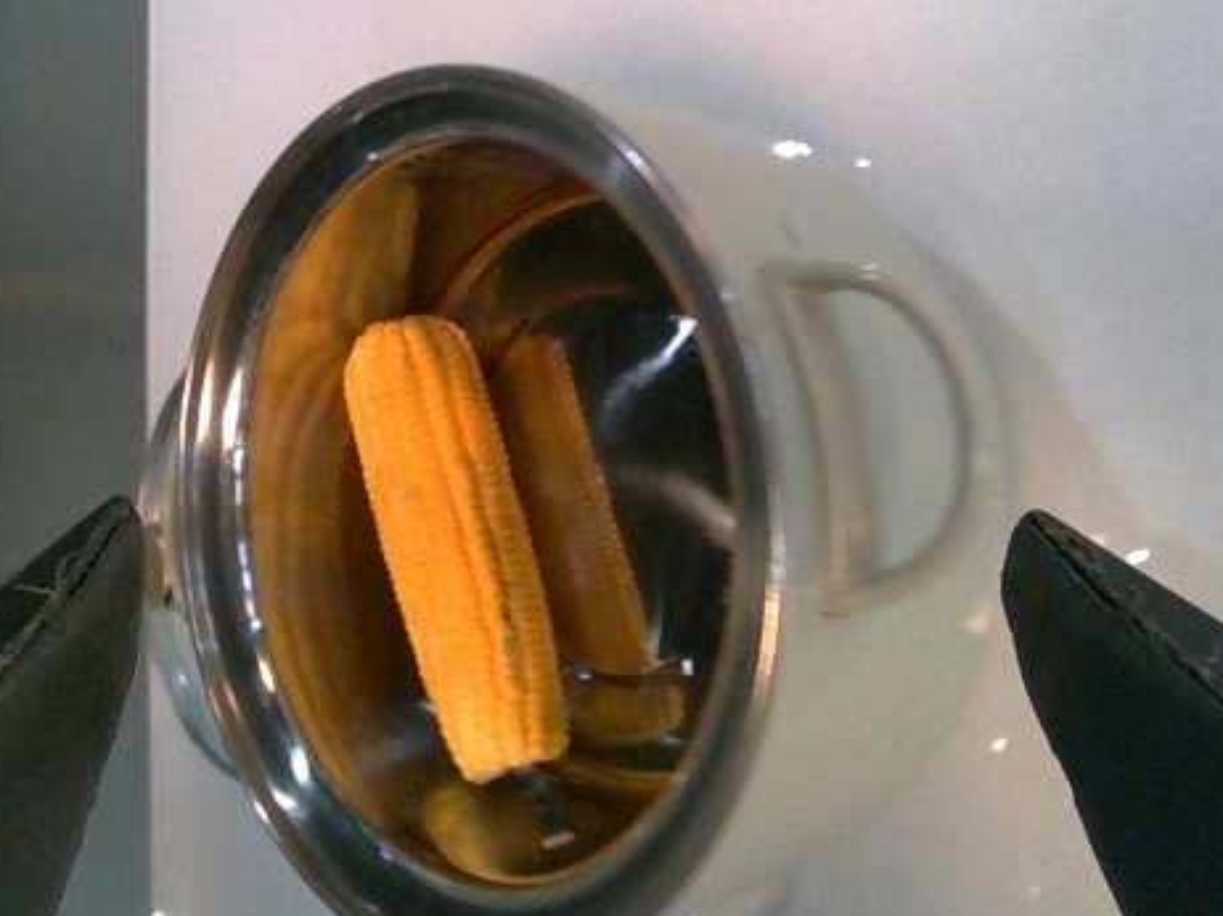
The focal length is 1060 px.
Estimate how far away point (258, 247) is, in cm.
36.0
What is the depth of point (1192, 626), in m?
0.082
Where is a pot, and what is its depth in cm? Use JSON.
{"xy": [782, 366], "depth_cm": 21.7}
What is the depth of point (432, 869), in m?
0.292
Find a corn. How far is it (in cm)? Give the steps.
Position in the image: (427, 438)
Edge pixels: (393, 321), (517, 765)
Size in pixels = √((517 - 393)² + (765 - 321)²) = 461 px
Physical size ≈ 14.3 cm
Distance from the camera = focal length × physical size / size in pixels = 1060 × 14.3 / 461 = 32.9 cm
